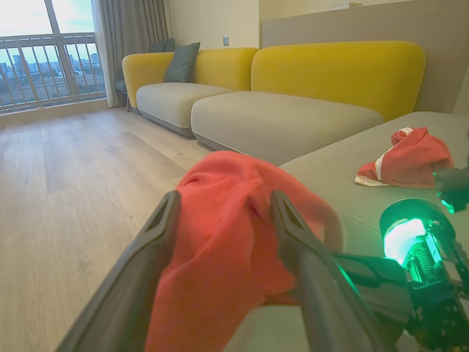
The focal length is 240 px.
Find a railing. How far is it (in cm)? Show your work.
Pixel: (20, 84)
Edge pixels: (22, 35), (31, 106)
Apparent span = √((31 − 22)² + (106 − 35)²) = 72 px
Actual span ≈ 85.6 cm
Distance from the camera = focal length × actual span ÷ apparent span = 240 × 85.6 ÷ 72 = 285.3 cm
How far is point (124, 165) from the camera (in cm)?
160.3
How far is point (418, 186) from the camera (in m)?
0.504
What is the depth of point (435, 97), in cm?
129.4
